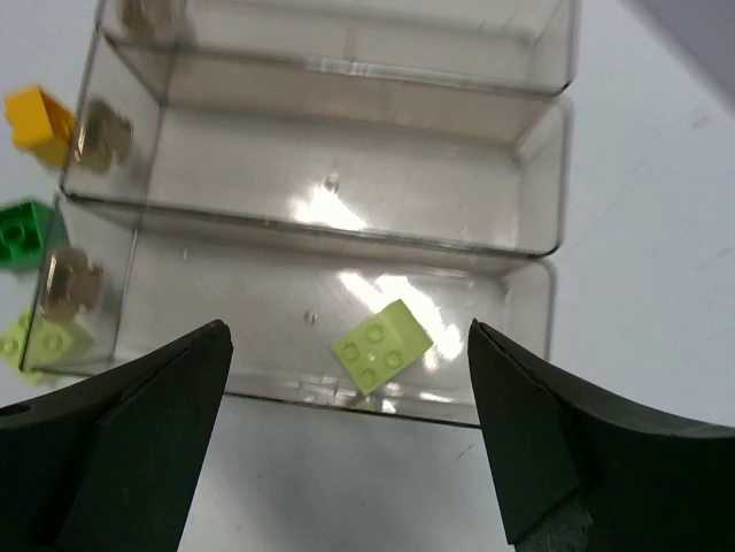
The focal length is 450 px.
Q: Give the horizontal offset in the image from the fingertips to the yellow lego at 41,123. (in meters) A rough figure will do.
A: 0.17m left.
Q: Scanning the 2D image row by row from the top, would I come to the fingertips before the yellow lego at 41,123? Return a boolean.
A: False.
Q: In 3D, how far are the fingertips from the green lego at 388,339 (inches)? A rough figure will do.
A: 4in.
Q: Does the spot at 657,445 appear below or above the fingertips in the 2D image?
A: Below.
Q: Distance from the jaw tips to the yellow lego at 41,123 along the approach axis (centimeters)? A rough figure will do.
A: 13cm.
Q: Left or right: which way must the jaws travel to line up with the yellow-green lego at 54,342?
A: Left.
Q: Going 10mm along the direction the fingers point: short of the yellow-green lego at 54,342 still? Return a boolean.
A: True
